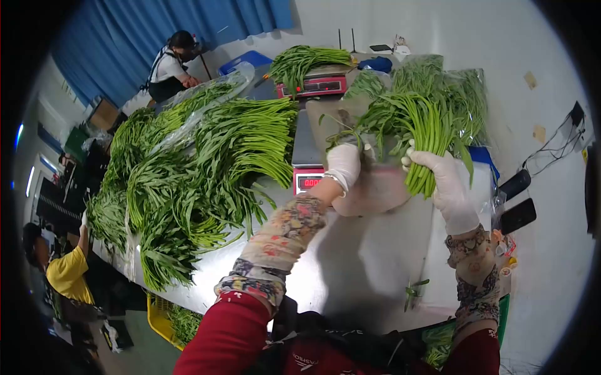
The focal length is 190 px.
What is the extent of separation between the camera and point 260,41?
152.5cm

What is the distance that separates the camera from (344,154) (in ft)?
1.25

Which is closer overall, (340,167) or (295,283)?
(340,167)

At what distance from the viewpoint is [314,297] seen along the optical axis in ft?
1.52

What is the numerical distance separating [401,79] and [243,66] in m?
0.83

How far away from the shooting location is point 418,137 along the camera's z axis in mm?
252

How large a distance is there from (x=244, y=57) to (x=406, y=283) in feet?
7.21

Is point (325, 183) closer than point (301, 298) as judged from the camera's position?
Yes

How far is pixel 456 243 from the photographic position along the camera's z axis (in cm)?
22.3

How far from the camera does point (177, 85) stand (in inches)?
63.29

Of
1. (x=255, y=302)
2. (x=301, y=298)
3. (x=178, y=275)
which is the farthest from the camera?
(x=178, y=275)

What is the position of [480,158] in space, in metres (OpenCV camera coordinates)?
(0.635, -0.117, 0.477)

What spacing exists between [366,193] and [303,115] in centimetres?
30.7

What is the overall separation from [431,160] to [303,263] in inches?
16.44

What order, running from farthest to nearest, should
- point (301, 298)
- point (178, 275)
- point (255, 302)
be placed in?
point (178, 275) > point (301, 298) > point (255, 302)

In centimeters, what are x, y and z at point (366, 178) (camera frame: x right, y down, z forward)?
(15.0, -2.9, 46.7)

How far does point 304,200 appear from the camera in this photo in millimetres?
310

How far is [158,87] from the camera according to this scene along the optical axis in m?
1.36

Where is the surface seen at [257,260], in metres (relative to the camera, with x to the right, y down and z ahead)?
(-0.065, 0.095, 0.240)

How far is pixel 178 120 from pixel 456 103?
46.85 inches

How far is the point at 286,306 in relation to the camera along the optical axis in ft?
0.77

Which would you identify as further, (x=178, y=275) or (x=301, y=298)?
(x=178, y=275)

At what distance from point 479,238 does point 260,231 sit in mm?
328
